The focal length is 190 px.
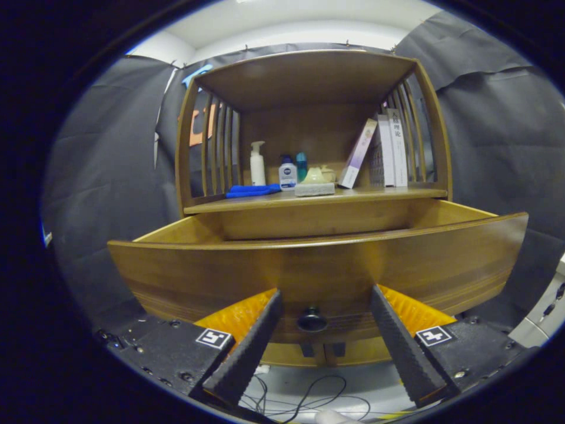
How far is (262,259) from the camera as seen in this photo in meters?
0.134

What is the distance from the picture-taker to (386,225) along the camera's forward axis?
37.7 cm

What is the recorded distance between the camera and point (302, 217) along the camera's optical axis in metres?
0.408

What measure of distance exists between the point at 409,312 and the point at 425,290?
0.218ft

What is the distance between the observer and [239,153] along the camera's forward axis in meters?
0.638

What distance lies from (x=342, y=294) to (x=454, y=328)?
0.310 feet

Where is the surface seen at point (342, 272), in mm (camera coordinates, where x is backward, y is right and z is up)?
(-126, 42, -51)

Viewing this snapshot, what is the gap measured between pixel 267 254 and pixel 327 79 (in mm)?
538

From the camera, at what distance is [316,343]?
145 millimetres

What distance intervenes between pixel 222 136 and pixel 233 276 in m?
0.502

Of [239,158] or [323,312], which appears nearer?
[323,312]

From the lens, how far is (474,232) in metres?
0.098

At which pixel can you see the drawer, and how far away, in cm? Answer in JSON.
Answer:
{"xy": [318, 268], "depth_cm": 12.8}

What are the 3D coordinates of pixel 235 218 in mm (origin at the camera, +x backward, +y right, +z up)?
(-438, -111, -16)

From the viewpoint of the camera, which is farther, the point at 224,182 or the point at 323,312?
the point at 224,182

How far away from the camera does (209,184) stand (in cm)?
47.2

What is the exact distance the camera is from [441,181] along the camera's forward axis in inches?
10.30

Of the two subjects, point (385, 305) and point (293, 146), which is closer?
point (385, 305)
